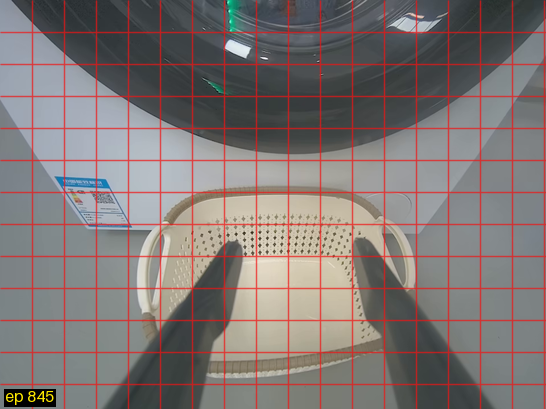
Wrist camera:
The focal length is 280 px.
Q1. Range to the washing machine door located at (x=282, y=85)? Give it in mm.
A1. 257 mm.

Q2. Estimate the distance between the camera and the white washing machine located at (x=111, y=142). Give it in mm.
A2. 332 mm.

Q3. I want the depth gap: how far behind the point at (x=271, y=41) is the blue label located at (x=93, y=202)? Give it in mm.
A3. 139 mm.

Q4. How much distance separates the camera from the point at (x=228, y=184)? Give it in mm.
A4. 385 mm.

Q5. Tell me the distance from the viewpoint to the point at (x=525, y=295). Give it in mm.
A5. 422 mm.

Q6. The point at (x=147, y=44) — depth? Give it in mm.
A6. 233 mm.

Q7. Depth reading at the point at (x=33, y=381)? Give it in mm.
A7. 336 mm.

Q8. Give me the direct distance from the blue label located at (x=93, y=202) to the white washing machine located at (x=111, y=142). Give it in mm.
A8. 122 mm.

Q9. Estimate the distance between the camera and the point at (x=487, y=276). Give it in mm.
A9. 445 mm.

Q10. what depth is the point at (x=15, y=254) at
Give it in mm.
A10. 440 mm.

